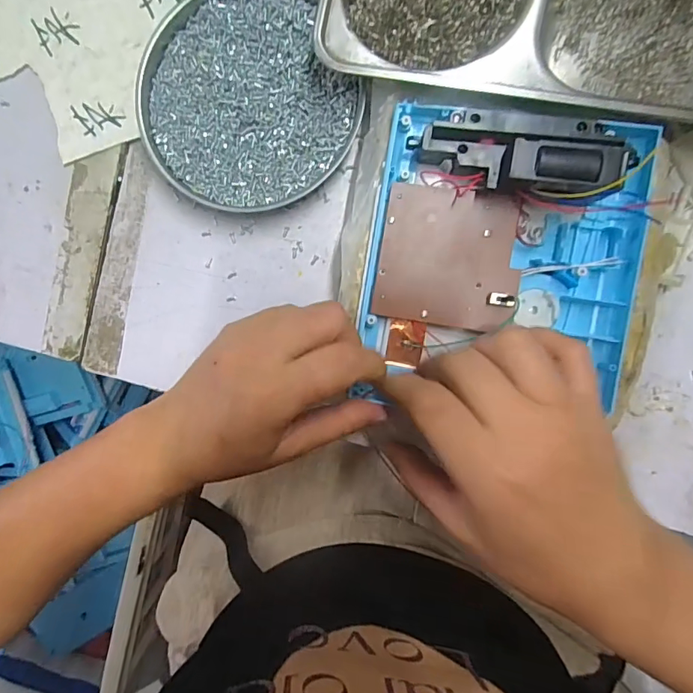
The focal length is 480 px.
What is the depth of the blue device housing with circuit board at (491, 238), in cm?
24.4
